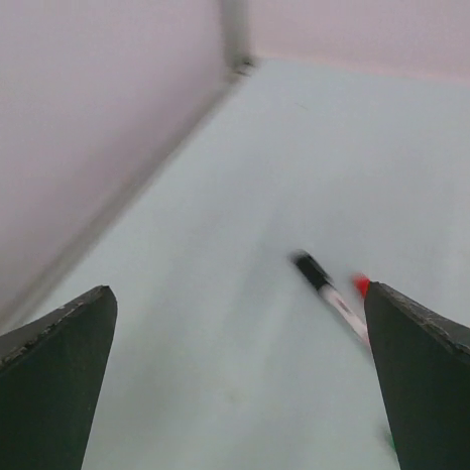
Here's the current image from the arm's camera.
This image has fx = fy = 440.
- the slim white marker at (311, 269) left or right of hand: right
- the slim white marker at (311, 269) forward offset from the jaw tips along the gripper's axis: 116 mm
